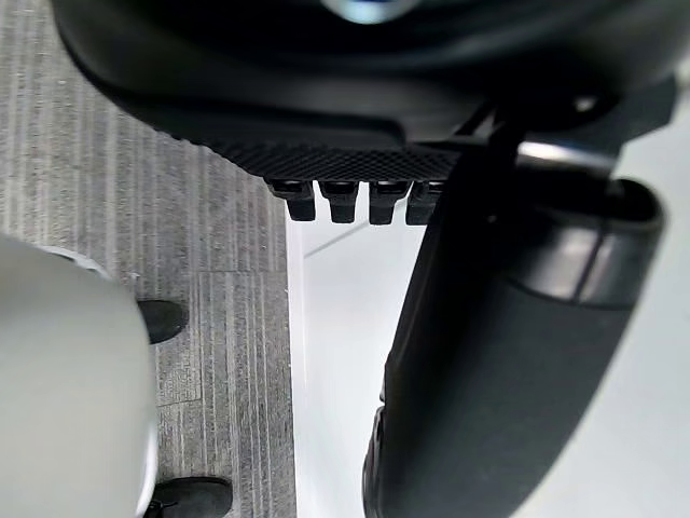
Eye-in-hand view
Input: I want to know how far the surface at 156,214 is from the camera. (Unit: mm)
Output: About 538 mm from the camera.
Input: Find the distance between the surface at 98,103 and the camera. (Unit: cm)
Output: Looks like 51.3 cm.
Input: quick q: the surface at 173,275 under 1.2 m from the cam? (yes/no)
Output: yes
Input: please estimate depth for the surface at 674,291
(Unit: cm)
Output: 11.0 cm, roughly.
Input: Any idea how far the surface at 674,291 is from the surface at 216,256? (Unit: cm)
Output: Approximately 59.3 cm.
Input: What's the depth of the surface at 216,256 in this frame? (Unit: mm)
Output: 575 mm.
